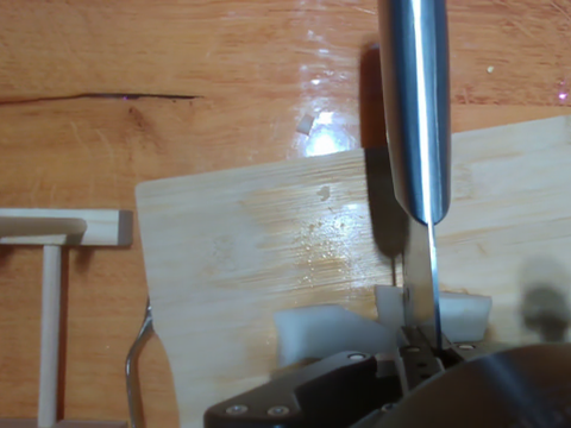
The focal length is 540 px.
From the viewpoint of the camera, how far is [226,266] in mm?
295

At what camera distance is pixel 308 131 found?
309 millimetres

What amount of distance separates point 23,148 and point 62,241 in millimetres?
65

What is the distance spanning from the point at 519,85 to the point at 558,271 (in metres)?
0.107

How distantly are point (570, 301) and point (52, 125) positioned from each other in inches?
12.00

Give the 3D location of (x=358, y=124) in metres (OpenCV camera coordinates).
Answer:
(0.042, -0.052, 0.306)

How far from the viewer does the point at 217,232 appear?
29.5 cm

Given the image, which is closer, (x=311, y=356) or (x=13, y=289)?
(x=311, y=356)

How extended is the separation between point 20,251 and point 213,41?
0.163 meters

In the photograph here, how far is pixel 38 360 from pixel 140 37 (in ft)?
0.633

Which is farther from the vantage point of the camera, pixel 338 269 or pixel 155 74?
pixel 155 74

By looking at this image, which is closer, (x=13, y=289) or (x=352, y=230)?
(x=352, y=230)

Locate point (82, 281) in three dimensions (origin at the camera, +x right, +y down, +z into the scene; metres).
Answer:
(-0.114, 0.038, 0.316)

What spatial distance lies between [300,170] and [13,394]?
0.673ft

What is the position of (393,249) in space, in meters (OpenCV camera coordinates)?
(0.059, 0.019, 0.289)

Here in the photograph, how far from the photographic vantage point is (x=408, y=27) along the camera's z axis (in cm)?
16.8

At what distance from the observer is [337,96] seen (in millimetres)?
308

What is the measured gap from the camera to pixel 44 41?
325 millimetres

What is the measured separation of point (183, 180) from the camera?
0.297m

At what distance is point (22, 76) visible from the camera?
32.5cm

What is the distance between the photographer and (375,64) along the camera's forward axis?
307 millimetres
